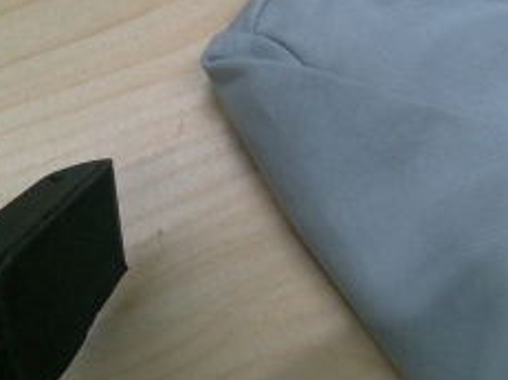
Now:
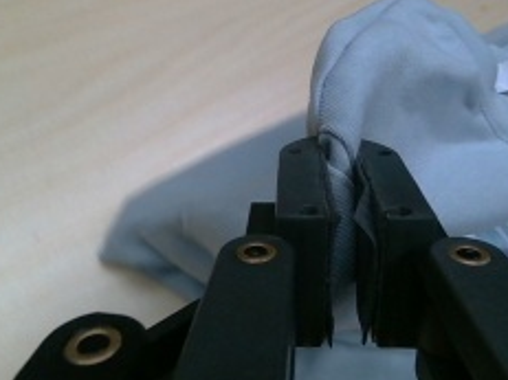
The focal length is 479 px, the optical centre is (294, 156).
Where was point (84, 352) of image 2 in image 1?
on the gripper
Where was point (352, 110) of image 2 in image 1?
moved
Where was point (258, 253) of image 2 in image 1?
on the gripper
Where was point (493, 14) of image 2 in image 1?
out of view
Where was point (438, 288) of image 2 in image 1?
on the gripper
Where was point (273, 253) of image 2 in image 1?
on the gripper
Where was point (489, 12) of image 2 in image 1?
out of view
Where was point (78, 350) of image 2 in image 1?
on the gripper
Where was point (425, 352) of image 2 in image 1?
on the gripper
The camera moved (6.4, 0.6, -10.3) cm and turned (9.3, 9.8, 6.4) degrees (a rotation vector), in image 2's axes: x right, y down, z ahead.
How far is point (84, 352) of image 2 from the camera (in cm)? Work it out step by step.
Match in image 1: it moves with the camera, so can't triangulate
Depth ~ 5.8 cm
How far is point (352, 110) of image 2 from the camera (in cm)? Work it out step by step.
Match in image 1: it moved, so can't triangulate
Depth ~ 11.0 cm
